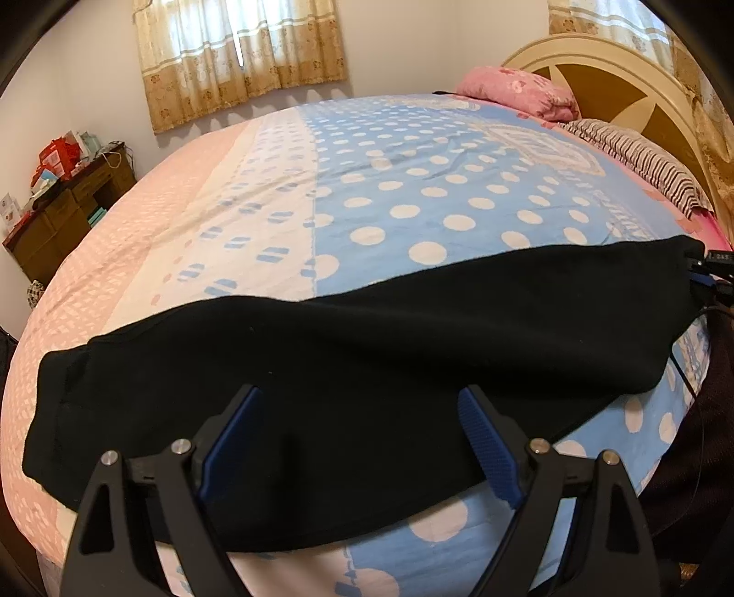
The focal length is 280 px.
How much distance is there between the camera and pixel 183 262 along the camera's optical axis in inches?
10.00

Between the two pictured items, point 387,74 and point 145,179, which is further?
point 387,74

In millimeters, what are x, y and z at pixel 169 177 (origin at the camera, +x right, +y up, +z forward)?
(-488, 349, 540)

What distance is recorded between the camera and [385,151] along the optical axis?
0.407 meters

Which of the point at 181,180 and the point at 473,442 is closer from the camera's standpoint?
the point at 473,442

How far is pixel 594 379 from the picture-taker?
0.375 ft

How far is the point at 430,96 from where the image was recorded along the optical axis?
1.031 m

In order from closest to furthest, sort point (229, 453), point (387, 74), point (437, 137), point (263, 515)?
point (229, 453) < point (263, 515) < point (437, 137) < point (387, 74)

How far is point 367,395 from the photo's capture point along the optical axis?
13.1cm

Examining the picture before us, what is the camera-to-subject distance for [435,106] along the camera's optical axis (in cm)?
76.1

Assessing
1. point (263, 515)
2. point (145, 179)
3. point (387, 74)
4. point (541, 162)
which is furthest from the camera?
point (387, 74)

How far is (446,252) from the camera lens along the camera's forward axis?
8.61 inches

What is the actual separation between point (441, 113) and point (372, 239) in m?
0.711

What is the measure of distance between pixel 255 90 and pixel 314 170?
1.902 metres

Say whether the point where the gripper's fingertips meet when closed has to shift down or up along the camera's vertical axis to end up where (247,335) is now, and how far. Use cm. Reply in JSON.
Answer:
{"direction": "up", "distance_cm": 2.3}

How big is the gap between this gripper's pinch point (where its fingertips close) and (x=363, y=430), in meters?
0.021

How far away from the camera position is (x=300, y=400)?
0.132 metres

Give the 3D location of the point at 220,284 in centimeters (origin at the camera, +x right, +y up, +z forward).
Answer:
(-12.0, 2.5, 22.2)

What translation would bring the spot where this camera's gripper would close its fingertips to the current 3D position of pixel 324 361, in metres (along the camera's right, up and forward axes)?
(-0.017, 0.011, 0.009)

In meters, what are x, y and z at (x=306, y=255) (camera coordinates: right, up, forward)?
(-0.044, 0.050, 0.234)

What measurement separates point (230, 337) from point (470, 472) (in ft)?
0.468

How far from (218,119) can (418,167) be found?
2128 mm

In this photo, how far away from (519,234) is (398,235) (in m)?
0.119

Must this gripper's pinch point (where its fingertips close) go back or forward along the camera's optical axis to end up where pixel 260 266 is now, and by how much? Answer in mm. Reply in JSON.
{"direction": "forward", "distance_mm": 103}

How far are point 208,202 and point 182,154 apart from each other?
29.55 inches

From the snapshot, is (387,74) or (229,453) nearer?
(229,453)

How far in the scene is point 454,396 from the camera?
0.417ft
